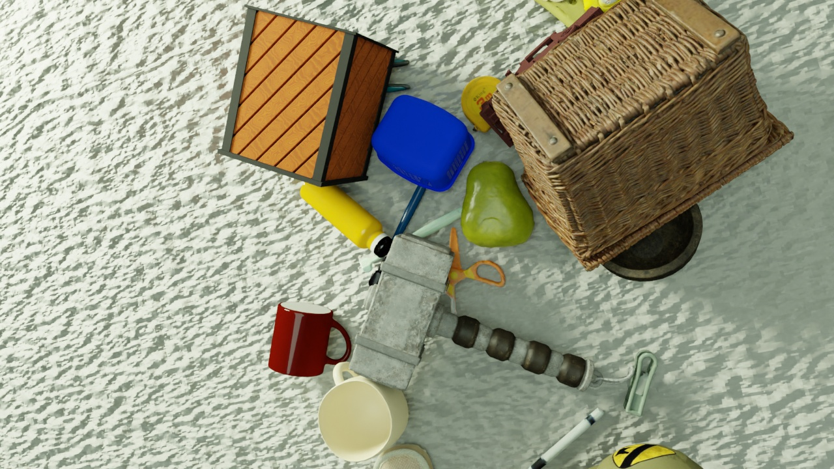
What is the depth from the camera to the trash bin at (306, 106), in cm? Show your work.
Edges: (324, 25), (290, 177)
Real size across the line of sight ≈ 19.2 cm
Size in pixels = √((324 - 290)² + (177 - 25)²) = 156 px
Focal length ≈ 600 px
Distance = focal length · real size / size in pixels = 600 · 19.2 / 156 = 73.8 cm
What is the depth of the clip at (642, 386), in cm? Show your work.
Edges: (649, 351), (633, 414)
Real size across the line of sight ≈ 7.7 cm
Size in pixels = √((649 - 633)² + (414 - 351)²) = 65 px
Distance = focal length · real size / size in pixels = 600 · 7.7 / 65 = 71.1 cm
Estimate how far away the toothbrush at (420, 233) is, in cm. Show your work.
Edges: (360, 266), (461, 214)
Real size across the line of sight ≈ 14.6 cm
Size in pixels = √((461 - 360)² + (266 - 214)²) = 114 px
Distance = focal length · real size / size in pixels = 600 · 14.6 / 114 = 76.8 cm
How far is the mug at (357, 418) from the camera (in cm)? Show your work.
Edges: (323, 397), (399, 438)
Real size across the line of sight ≈ 10.9 cm
Size in pixels = √((399 - 323)² + (438 - 397)²) = 86 px
Distance = focal length · real size / size in pixels = 600 · 10.9 / 86 = 76.0 cm
